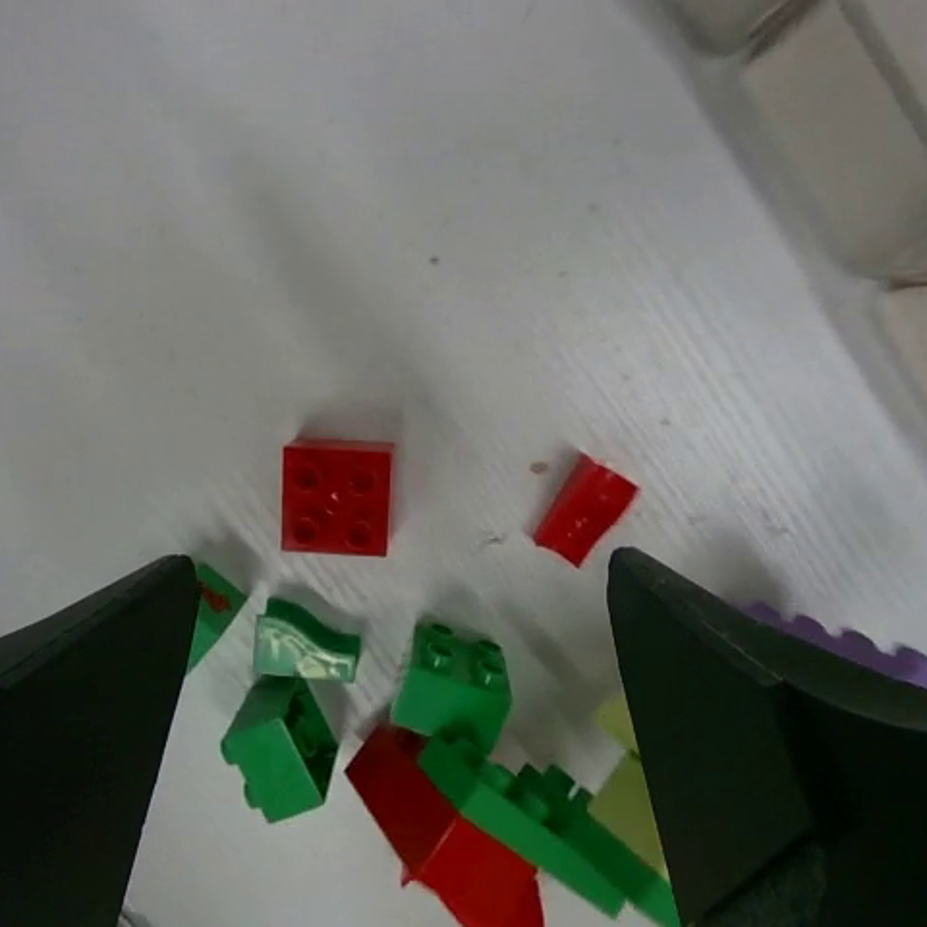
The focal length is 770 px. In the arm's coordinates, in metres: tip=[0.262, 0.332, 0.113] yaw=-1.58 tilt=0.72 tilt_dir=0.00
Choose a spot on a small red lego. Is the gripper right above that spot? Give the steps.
Small red lego: pixel (337, 481)
Going straight down, the gripper lands at: (417, 486)
Gap right in the image ≈ -0.023 m
Gap up in the image ≈ 0.005 m
Image right, in the arm's axes = (cos(yaw), sin(yaw)) = (cos(-1.58), sin(-1.58)) = (-0.009, -1.000)
Image up, in the arm's axes = (-sin(yaw), cos(yaw)) = (1.000, -0.009)
Move = gap right · image right + gap up · image up = -0.023 · (-0.009, -1.000) + 0.005 · (1.000, -0.009) = (0.005, 0.023) m
Target = tip + move = (0.262, 0.332) + (0.005, 0.023) = (0.267, 0.355) m
Distance to move = √(0.005² + 0.023²) = 0.024 m
Lined up (within 0.02 m)? 0.024 ≥ 0.02, so no
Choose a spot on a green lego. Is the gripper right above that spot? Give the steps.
Green lego: pixel (280, 744)
Going straight down, the gripper lands at: (417, 486)
Gap right in the image ≈ -0.040 m
Gap up in the image ≈ -0.072 m
Image right, in the arm's axes = (cos(yaw), sin(yaw)) = (cos(-1.58), sin(-1.58)) = (-0.009, -1.000)
Image up, in the arm's axes = (-sin(yaw), cos(yaw)) = (1.000, -0.009)
Move = gap right · image right + gap up · image up = -0.040 · (-0.009, -1.000) + (-0.072) · (1.000, -0.009) = (-0.072, 0.041) m
Target = tip + move = (0.262, 0.332) + (-0.072, 0.041) = (0.190, 0.373) m
Distance to move = √((-0.072)² + 0.041²) = 0.083 m
Lined up (within 0.02 m)? 0.083 ≥ 0.02, so no
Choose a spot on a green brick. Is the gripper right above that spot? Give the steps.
Green brick: pixel (294, 646)
Going straight down, the gripper lands at: (417, 486)
Gap right in the image ≈ -0.039 m
Gap up in the image ≈ -0.047 m
Image right, in the arm's axes = (cos(yaw), sin(yaw)) = (cos(-1.58), sin(-1.58)) = (-0.009, -1.000)
Image up, in the arm's axes = (-sin(yaw), cos(yaw)) = (1.000, -0.009)
Move = gap right · image right + gap up · image up = -0.039 · (-0.009, -1.000) + (-0.047) · (1.000, -0.009) = (-0.047, 0.039) m
Target = tip + move = (0.262, 0.332) + (-0.047, 0.039) = (0.215, 0.371) m
Distance to move = √((-0.047)² + 0.039²) = 0.061 m
Lined up (within 0.02 m)? 0.061 ≥ 0.02, so no
